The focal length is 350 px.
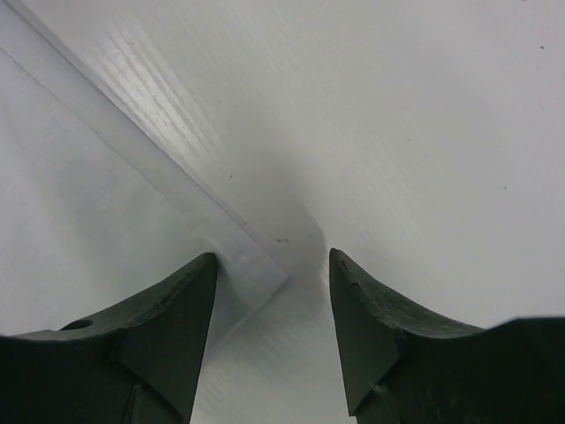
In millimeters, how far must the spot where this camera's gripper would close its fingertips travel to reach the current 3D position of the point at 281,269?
14

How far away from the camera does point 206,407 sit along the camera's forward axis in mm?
162

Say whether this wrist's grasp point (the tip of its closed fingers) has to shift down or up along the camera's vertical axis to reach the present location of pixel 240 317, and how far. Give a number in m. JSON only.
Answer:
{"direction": "down", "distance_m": 0.028}

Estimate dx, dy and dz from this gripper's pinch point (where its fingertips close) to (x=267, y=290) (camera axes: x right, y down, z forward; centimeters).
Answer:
(-0.2, 1.6, 1.2)

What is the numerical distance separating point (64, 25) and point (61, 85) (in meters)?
0.02

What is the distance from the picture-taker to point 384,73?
0.16 m

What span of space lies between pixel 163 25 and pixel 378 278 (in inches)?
5.82

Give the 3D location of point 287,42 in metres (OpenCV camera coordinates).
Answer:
(0.001, -0.075, 0.152)

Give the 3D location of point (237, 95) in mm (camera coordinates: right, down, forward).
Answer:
(-20, -51, 151)

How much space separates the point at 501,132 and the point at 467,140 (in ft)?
0.06

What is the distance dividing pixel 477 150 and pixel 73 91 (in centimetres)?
18.4

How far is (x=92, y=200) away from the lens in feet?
0.48

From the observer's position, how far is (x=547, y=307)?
0.18 m

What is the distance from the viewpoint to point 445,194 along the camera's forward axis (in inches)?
6.63

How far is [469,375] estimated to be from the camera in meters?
0.04

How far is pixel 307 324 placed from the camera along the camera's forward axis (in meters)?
0.17

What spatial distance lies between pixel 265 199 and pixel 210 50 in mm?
68

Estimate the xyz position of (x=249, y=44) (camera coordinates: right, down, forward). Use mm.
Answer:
(-15, -74, 151)

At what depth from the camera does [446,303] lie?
0.17 m

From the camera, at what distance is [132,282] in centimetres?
15.1

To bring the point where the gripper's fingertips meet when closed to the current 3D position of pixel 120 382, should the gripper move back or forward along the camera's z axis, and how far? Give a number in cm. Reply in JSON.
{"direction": "back", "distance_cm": 8.7}

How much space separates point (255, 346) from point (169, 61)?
5.21 inches
